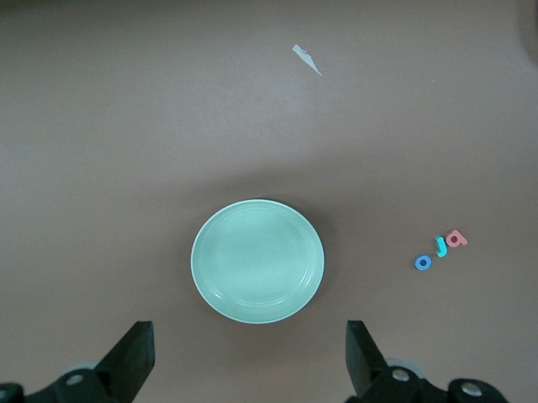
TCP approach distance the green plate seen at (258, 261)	13.4 inches
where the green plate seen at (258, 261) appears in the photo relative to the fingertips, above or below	above
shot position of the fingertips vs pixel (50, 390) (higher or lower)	higher
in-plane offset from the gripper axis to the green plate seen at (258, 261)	left: 0.4 inches, down: 2.2 inches
